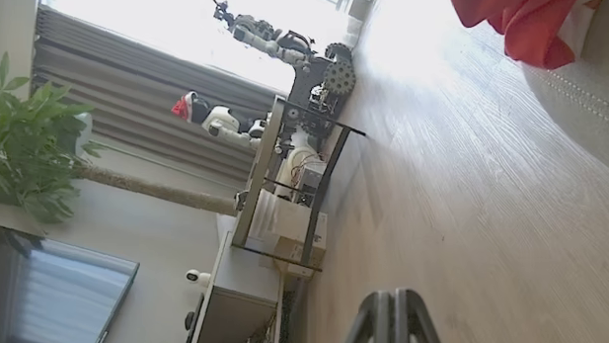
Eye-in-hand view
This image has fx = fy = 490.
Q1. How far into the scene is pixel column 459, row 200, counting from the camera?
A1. I'd estimate 119.8 centimeters.

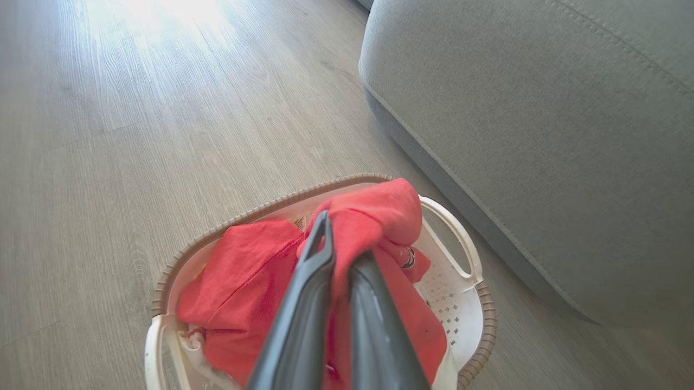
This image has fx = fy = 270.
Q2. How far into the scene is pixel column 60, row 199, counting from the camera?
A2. I'd estimate 41.4 centimeters.

